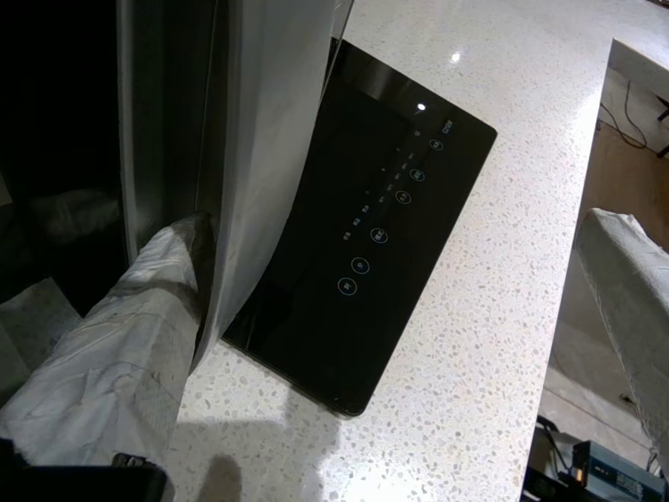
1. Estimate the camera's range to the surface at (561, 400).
122.8 cm
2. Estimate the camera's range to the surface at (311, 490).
23.5 cm
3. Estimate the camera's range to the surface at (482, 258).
34.6 cm
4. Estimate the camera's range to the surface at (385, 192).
35.0 cm
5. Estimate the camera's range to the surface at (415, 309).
30.7 cm
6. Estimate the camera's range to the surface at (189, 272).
11.0 cm
